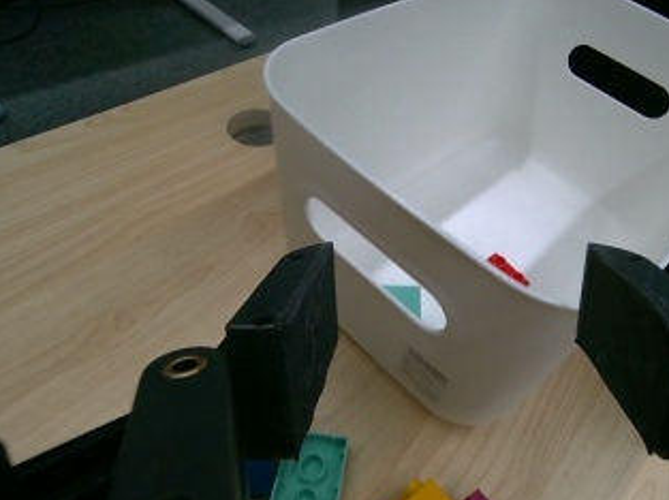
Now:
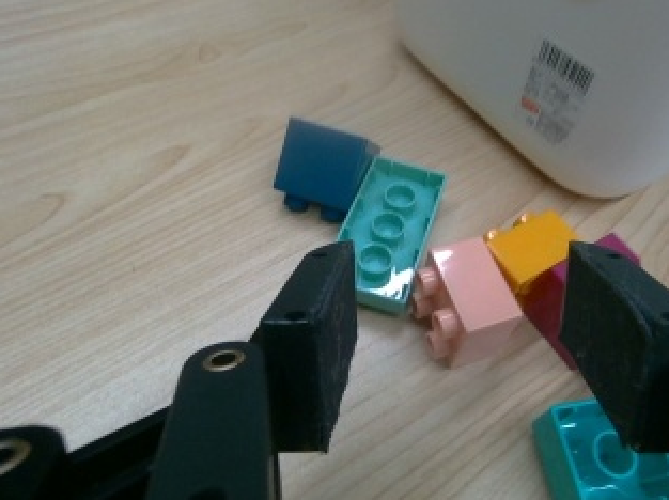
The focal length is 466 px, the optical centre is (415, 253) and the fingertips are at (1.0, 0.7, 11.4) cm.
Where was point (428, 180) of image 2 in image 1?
[334, 442]
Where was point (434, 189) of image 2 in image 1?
[340, 450]
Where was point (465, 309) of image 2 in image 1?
out of view
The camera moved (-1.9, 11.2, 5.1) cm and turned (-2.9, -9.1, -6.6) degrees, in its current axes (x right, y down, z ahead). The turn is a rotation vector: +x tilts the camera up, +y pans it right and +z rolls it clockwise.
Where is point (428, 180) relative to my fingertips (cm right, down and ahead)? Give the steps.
In image 1: (334, 442)
Lens distortion: small
Without the rotation = (334, 442) rotated by (2.9, 9.1, 6.6) degrees = (390, 406)
Parallax in y = 406 − 180 = 226 px
Pixels from centre = 406 − 253 = 153 px
Depth = (focal length × move down − pixels from centre × move ahead) / parallax = (466 × 11.2 − 153 × 5.1) / 226 = (5219.2 − 780.3) / 226 = 4438.9 / 226 = 19.6 cm
Right of the camera = (x − centre x) × depth / focal length = (428 − 415) × 19.6 / 466 = 0.5 cm
Down from the camera = (y − centre y) × depth / focal length = (180 − 253) × 19.6 / 466 = -3.1 cm
From the fingertips = (right, down, depth) − fingertips = (0.5, -3.1, 19.6) − (1.0, 0.7, 11.4) = (-0.5, -3.8, 8.2) cm
Between the fingers? no
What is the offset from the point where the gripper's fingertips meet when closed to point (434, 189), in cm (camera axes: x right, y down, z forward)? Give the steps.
In image 1: (340, 450)
Lens distortion: small
Without the rotation = (340, 450) rotated by (2.9, 9.1, 6.6) degrees = (395, 415)
Parallax in y = 415 − 189 = 226 px
Pixels from centre = 415 − 253 = 162 px
Depth = (focal length × move down − pixels from centre × move ahead) / parallax = (466 × 11.2 − 162 × 5.1) / 226 = (5219.2 − 826.2) / 226 = 4393 / 226 = 19.4 cm
Right of the camera = (x − centre x) × depth / focal length = (434 − 415) × 19.4 / 466 = 0.8 cm
Down from the camera = (y − centre y) × depth / focal length = (189 − 253) × 19.4 / 466 = -2.7 cm
From the fingertips = (right, down, depth) − fingertips = (0.8, -2.7, 19.4) − (1.0, 0.7, 11.4) = (-0.2, -3.4, 8.0) cm
Between the fingers? no
